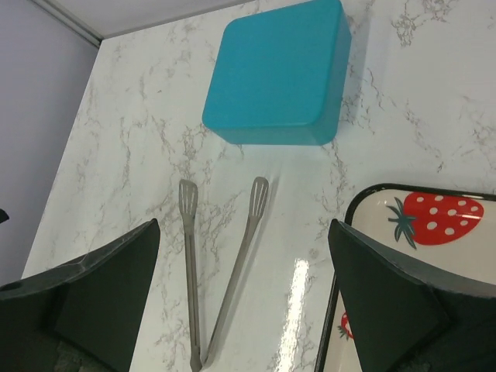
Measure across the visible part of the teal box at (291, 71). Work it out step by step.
Physical span ≈ 18.9 cm
Edge pixels: (214, 70), (346, 73)
Span in pixels = √((346 − 214)² + (73 − 70)²) = 132 px
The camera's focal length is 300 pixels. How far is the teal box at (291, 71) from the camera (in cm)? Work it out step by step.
Distance from the camera = focal length × physical span ÷ span in pixels = 300 × 18.9 ÷ 132 = 43.0 cm
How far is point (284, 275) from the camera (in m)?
0.390
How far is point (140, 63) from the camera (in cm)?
68.1
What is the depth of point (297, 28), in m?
0.400
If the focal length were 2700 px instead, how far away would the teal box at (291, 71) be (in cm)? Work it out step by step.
Distance from the camera = focal length × physical span ÷ span in pixels = 2700 × 18.9 ÷ 132 = 386.6 cm
